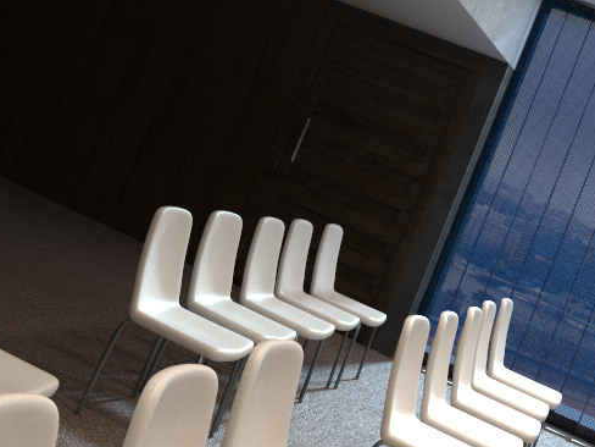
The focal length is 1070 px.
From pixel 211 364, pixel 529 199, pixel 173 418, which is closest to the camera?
pixel 173 418

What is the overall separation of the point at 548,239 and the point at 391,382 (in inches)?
170

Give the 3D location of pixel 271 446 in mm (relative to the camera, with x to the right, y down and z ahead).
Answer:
(-67, 612, 3089)

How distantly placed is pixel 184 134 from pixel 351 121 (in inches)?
56.6

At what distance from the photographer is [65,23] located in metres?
9.45

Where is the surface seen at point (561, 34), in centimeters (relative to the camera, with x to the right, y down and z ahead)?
(209, -149, 823)

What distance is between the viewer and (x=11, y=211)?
823 cm

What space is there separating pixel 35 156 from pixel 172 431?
7.42m

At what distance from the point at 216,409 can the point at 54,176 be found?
14.9 ft

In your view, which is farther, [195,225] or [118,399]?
[195,225]

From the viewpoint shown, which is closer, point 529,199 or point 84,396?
point 84,396

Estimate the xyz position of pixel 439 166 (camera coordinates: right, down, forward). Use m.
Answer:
(1.11, -0.44, 8.31)

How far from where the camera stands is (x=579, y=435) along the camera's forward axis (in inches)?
324

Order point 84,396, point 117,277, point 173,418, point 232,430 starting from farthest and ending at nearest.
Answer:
point 117,277
point 84,396
point 232,430
point 173,418

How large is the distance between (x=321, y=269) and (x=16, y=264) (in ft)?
6.17

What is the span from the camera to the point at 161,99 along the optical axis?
912 centimetres

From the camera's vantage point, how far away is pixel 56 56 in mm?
9466

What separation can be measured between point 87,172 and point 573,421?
14.7 ft

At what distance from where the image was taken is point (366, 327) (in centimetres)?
846

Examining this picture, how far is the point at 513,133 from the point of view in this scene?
8.37 meters

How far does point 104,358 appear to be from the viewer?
4.59 m

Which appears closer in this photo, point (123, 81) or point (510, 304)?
point (510, 304)

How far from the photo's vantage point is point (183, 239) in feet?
16.2
